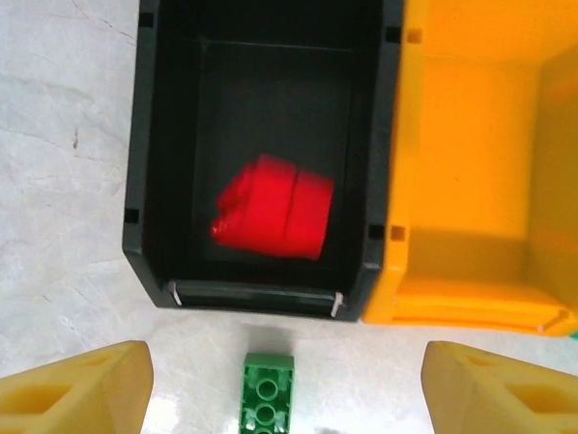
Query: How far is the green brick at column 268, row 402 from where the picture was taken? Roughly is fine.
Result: 24 cm
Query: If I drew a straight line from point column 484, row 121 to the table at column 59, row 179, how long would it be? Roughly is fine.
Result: 28 cm
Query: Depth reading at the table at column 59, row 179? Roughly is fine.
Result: 25 cm
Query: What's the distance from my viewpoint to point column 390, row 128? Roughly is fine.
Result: 17 cm
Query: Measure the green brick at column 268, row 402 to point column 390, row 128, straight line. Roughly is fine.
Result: 18 cm
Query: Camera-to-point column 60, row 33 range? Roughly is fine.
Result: 25 cm
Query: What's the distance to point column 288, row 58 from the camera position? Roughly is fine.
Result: 25 cm
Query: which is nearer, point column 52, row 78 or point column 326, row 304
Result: point column 326, row 304
